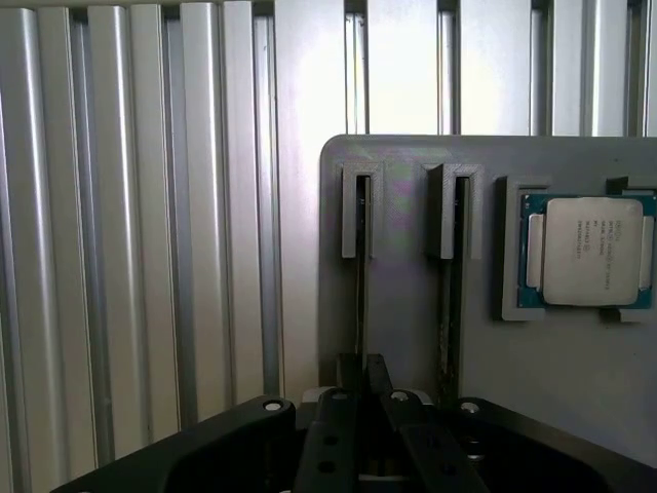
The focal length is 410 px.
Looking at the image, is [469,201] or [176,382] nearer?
[469,201]

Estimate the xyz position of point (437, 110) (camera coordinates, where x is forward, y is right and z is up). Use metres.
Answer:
(0.174, 0.048, 0.061)

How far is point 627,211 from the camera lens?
15.3 centimetres

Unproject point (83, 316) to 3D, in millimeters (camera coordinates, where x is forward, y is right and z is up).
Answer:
(181, -110, -30)

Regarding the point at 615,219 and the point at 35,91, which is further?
the point at 35,91

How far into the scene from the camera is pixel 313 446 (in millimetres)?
84

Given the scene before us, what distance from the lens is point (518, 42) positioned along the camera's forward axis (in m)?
0.172

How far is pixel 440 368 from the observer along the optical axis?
0.169 m

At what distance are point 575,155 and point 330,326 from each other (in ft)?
0.411

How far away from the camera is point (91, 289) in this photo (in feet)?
0.595

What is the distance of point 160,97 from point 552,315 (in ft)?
0.634

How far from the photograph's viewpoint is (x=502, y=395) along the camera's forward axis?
17.2 centimetres

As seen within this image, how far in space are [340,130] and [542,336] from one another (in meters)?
0.123

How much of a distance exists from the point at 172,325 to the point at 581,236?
0.173 metres

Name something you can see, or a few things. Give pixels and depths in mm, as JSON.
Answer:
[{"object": "ribbed aluminium table", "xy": [153, 258], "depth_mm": 179}, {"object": "grey plastic holder", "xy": [411, 318], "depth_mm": 171}]

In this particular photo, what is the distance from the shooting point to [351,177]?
14.7cm

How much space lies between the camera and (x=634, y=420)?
17.2 cm
